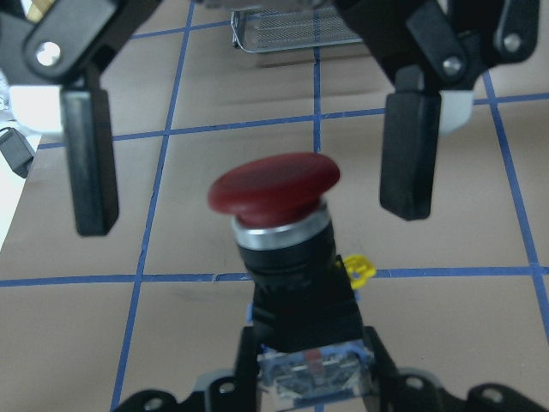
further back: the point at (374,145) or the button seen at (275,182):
point at (374,145)
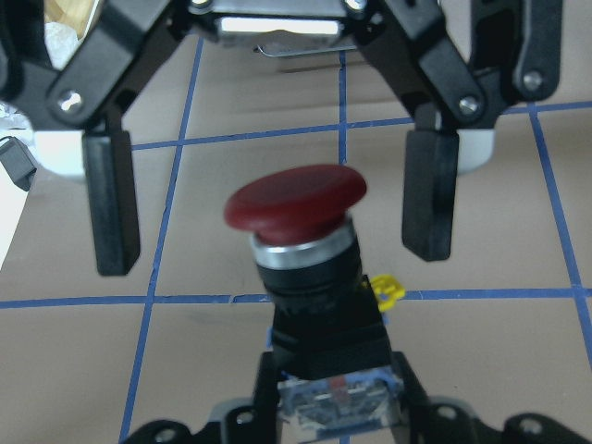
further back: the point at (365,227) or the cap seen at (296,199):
point at (365,227)
